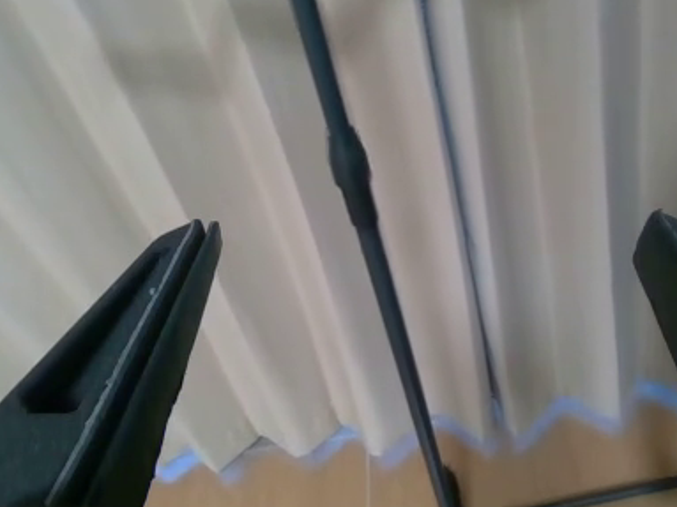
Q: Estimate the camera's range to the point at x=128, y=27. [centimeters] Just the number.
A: 65.6
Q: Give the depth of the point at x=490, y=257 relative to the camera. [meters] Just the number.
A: 0.784
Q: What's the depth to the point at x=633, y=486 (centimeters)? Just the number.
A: 99.4
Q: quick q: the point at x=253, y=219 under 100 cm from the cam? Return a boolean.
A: True
